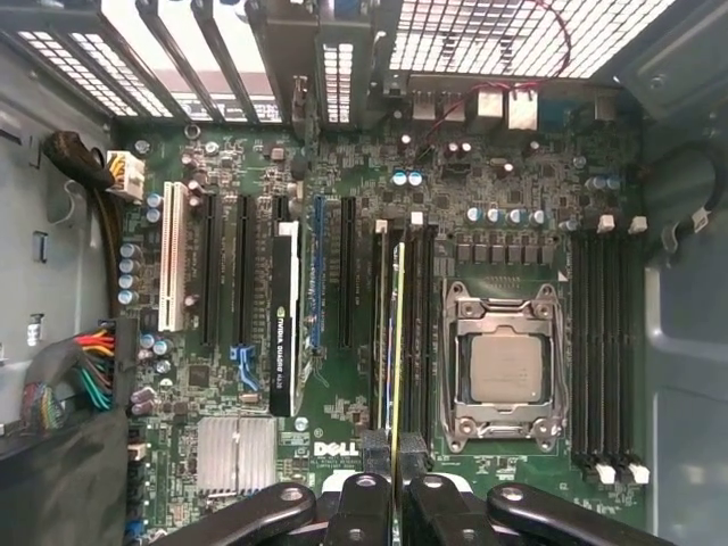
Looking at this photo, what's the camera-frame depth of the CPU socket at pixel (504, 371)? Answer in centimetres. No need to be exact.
27 cm.

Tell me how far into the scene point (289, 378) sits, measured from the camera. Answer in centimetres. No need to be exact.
20 cm.

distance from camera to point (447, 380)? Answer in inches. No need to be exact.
11 in.

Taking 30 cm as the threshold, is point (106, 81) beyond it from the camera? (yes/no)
No.

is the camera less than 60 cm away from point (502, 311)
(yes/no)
Yes.

